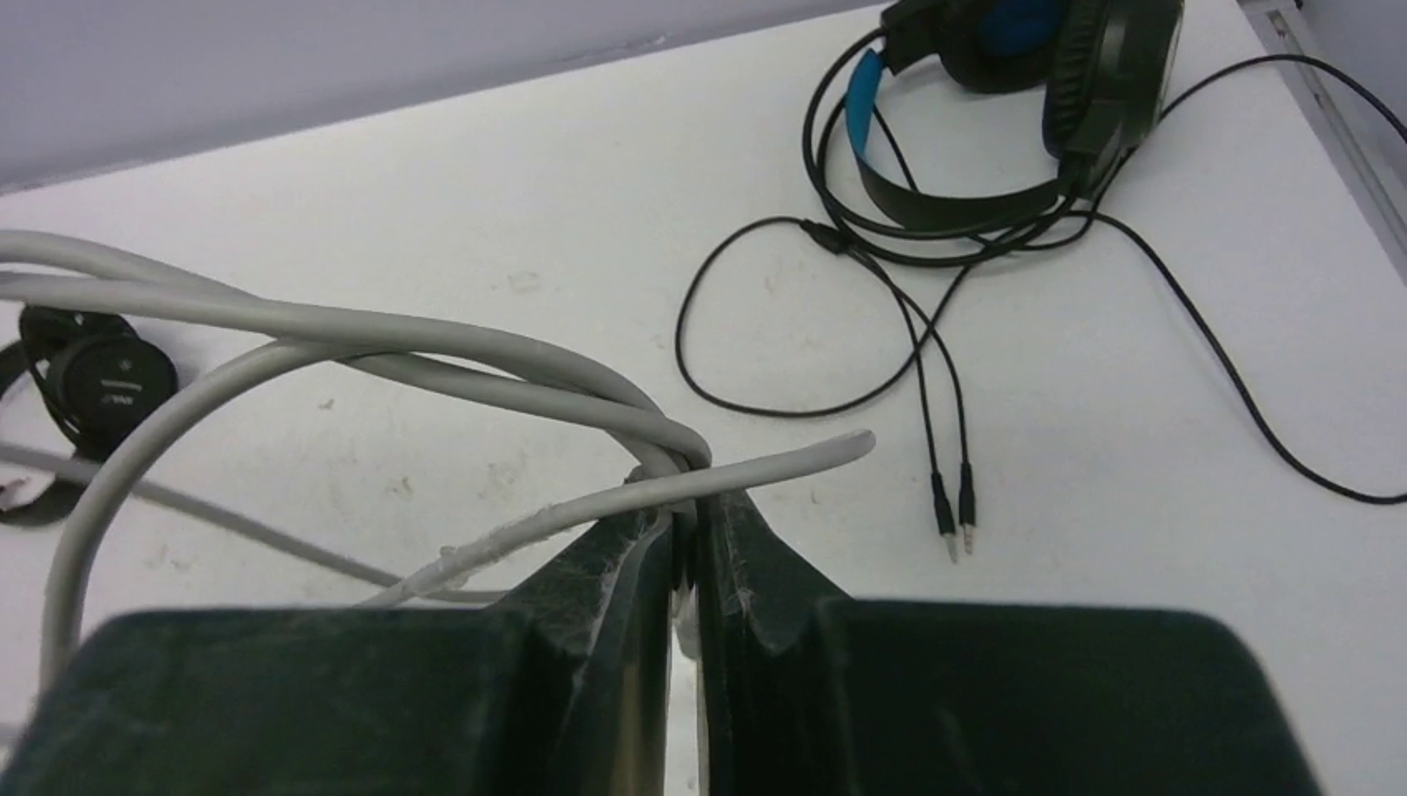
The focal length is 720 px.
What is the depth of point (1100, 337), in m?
0.403
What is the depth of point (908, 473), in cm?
39.3
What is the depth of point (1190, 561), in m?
0.346
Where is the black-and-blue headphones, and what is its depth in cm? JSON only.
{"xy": [1092, 45], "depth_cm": 38.5}
